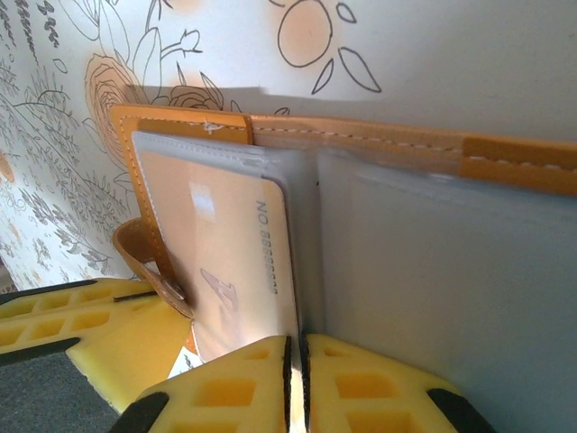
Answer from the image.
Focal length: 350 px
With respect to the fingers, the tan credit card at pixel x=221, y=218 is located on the left.
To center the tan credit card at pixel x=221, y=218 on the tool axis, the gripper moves 0.018 m to the left and 0.034 m up.
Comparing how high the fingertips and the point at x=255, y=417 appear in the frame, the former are higher.
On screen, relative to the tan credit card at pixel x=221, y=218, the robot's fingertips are lower.
